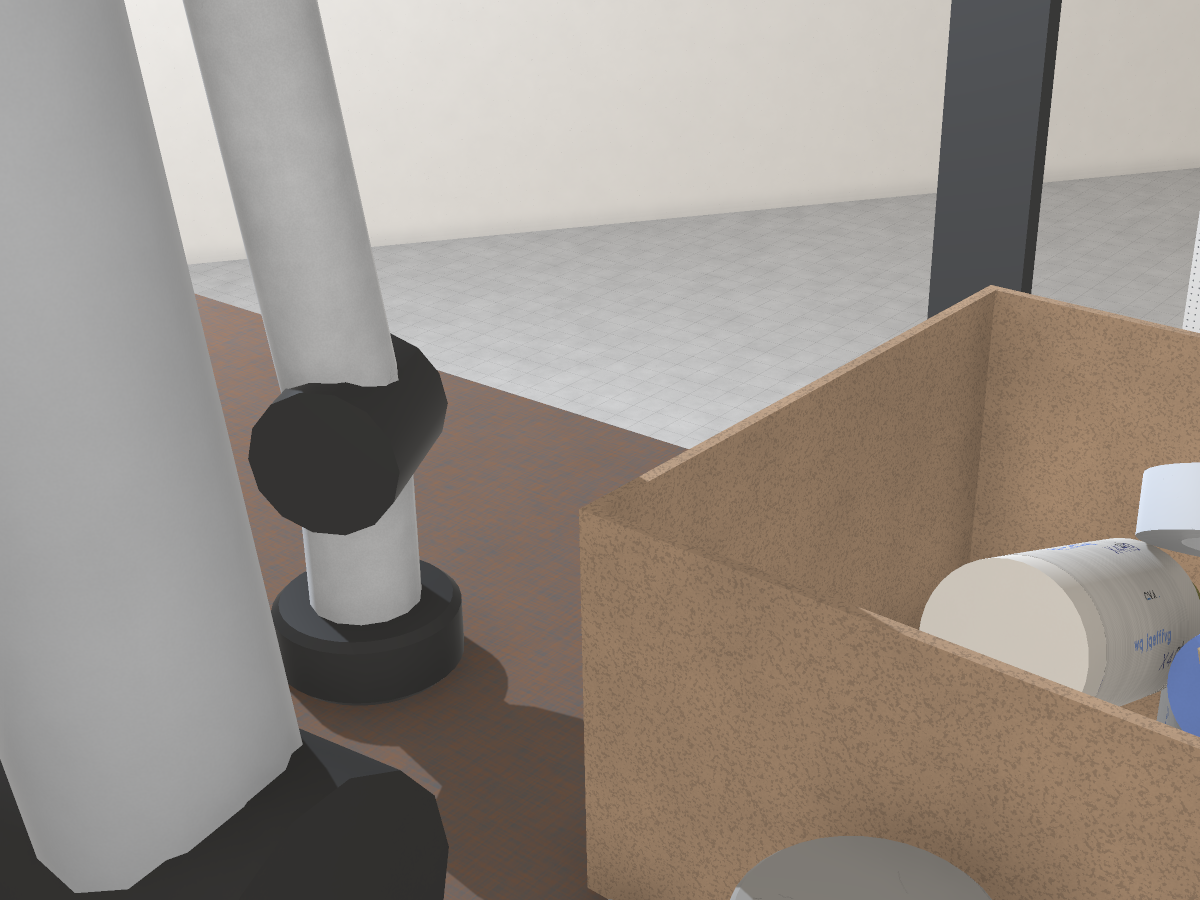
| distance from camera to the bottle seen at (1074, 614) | 54 cm |
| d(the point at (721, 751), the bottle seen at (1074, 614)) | 13 cm |
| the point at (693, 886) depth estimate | 60 cm |
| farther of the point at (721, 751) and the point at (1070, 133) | The point at (1070, 133) |
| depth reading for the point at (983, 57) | 190 cm |
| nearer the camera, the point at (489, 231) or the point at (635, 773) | The point at (635, 773) |
